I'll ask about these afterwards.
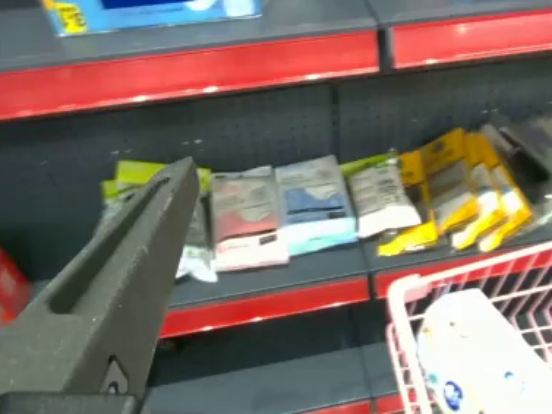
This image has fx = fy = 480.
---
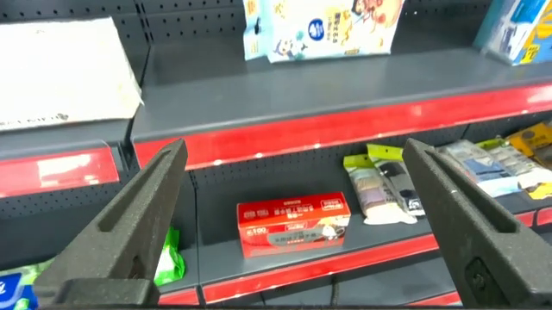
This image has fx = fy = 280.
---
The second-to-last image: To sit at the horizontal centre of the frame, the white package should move left.
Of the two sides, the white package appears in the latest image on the left.
